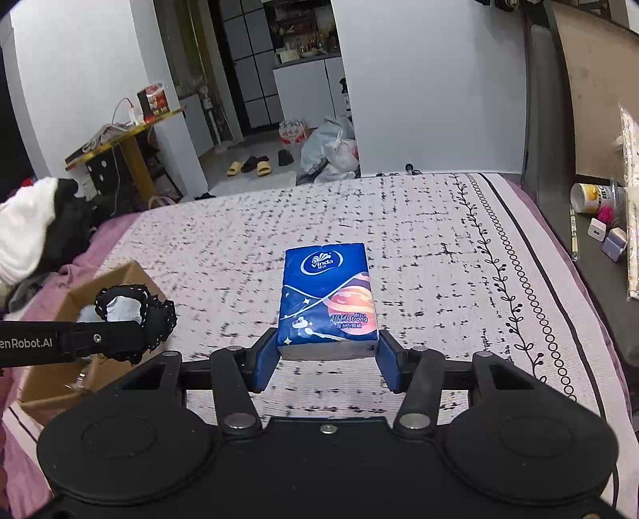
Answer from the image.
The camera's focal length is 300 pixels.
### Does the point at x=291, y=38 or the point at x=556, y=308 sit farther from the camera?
The point at x=291, y=38.

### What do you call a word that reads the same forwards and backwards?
A palindrome

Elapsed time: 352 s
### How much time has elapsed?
352 seconds

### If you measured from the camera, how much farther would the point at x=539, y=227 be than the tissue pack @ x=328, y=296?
Approximately 219 millimeters.

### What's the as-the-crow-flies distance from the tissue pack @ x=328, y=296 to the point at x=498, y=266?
Approximately 293 millimeters.

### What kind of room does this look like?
A bedroom

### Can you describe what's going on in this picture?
A black gripper with blue-lined fingers is positioned around a blue and white pack on a patterned bedspread, with an open cardboard box to the left and a doorway in the background.

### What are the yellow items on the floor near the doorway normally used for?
Wearing on the feet

